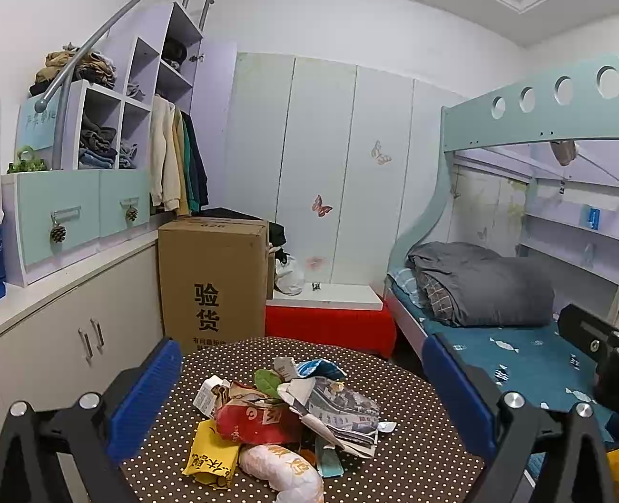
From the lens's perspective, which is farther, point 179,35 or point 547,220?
point 547,220

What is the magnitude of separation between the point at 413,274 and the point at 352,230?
1.566 ft

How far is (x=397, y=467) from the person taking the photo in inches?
11.61

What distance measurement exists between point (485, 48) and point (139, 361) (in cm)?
298.5

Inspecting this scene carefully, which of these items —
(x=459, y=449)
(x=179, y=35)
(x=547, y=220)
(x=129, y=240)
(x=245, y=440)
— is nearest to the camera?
(x=245, y=440)

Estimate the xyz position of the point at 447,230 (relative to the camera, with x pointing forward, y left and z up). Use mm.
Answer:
(1888, -963, 148)

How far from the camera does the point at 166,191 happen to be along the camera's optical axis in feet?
3.905

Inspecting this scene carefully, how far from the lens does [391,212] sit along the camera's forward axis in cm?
184.5

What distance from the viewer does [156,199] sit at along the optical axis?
1.163 m

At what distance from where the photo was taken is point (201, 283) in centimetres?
113.3

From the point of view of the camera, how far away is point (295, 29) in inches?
60.01

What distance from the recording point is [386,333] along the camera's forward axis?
5.373ft

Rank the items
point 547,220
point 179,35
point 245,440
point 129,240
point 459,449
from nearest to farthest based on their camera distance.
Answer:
point 245,440, point 459,449, point 129,240, point 179,35, point 547,220

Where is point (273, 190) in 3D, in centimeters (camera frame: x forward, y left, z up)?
(176.4, 22.1, 37.7)

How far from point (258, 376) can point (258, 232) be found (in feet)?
2.580

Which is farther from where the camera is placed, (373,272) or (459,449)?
(373,272)

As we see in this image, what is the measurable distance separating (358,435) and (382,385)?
0.639 ft

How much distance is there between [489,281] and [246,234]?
1238 mm

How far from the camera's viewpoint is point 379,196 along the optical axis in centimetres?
181.8

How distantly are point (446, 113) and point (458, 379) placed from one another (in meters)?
2.021

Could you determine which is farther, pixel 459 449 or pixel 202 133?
pixel 202 133

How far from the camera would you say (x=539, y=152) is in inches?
64.66

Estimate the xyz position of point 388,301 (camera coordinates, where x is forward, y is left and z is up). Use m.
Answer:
(1.846, -0.520, -0.328)
